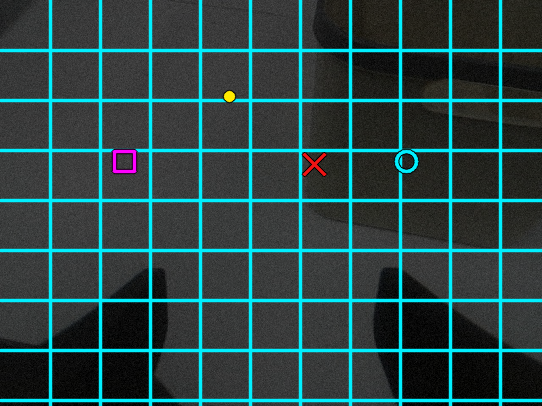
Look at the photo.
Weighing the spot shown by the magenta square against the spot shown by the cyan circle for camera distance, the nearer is the spot shown by the cyan circle.
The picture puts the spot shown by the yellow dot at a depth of 51.9 centimetres.
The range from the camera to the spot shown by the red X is 36.2 centimetres.
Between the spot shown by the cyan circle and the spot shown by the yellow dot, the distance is 26.9 centimetres.
